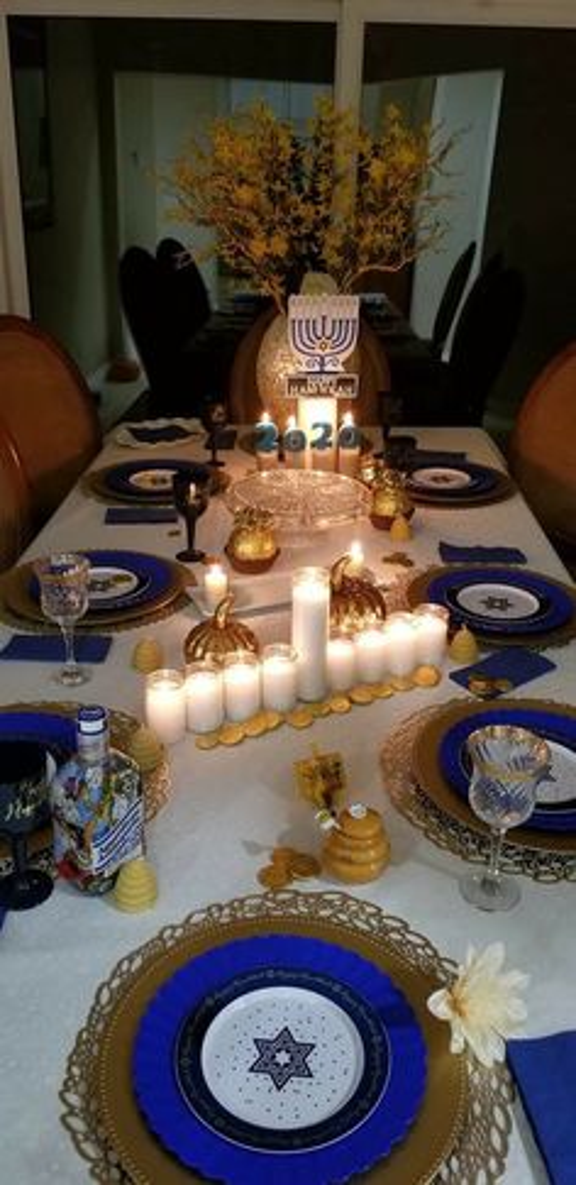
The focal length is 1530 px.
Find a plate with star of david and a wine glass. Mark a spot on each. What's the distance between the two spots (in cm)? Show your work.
Plate with star of david: pixel (279, 1064), depth ≈ 145.4 cm
Wine glass: pixel (501, 802), depth ≈ 163.8 cm
Offset in the image plane ≈ 32.5 cm
Depth offset = 163.8 - 145.4 = 18.4 cm
Straight-line distance = sqrt(offset in the image plane^2 + depth offset^2) = sqrt(32.5^2 + 18.4^2) = 37.3 cm
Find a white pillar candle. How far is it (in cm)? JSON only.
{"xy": [311, 629], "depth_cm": 201.4}
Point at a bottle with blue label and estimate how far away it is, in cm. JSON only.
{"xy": [96, 807], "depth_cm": 162.5}
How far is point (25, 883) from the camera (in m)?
1.668
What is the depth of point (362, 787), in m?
1.858
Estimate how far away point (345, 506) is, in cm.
277.3
